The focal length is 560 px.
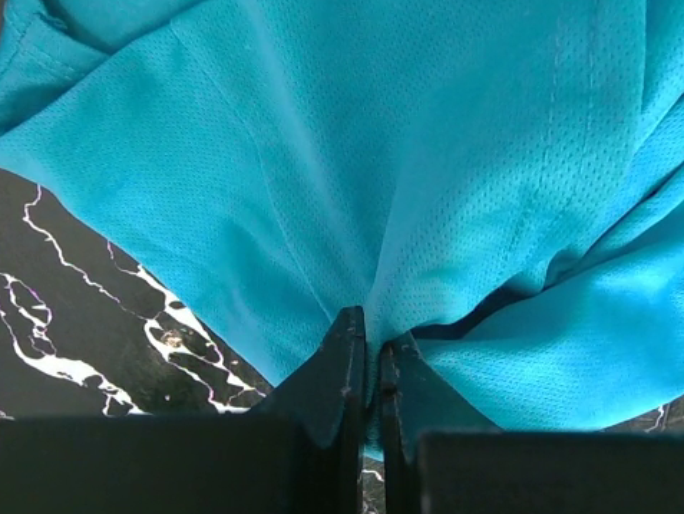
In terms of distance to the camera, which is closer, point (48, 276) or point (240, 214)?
point (240, 214)

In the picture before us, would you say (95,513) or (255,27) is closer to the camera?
(95,513)

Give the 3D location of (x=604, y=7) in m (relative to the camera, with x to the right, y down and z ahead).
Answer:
(0.055, -0.052, 0.112)

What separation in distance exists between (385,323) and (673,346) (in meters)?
0.105

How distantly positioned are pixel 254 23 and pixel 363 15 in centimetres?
2.9

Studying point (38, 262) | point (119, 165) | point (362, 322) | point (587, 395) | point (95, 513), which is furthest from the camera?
point (38, 262)

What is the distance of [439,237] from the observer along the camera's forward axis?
0.121 m

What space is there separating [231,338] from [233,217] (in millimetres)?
45

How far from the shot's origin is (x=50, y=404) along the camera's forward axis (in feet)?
0.854

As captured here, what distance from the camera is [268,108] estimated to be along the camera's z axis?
16.2 centimetres

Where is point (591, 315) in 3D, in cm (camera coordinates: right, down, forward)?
(7.1, 1.6, 15.4)

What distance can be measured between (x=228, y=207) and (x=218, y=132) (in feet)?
0.081

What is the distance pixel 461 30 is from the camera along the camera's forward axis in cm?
14.0

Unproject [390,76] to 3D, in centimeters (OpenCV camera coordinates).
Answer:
(1.3, -4.9, 15.0)

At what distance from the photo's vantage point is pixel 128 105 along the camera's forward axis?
0.168 m

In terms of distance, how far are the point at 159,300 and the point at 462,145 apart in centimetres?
14.5

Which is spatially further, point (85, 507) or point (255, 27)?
point (255, 27)

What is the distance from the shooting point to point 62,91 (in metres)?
0.166

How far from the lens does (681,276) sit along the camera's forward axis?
164 millimetres

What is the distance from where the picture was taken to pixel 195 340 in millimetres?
238

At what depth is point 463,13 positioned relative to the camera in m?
0.139

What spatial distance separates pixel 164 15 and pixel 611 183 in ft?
0.413

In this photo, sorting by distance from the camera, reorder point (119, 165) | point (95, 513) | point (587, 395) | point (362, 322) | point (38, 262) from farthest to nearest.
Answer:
point (38, 262)
point (119, 165)
point (587, 395)
point (362, 322)
point (95, 513)
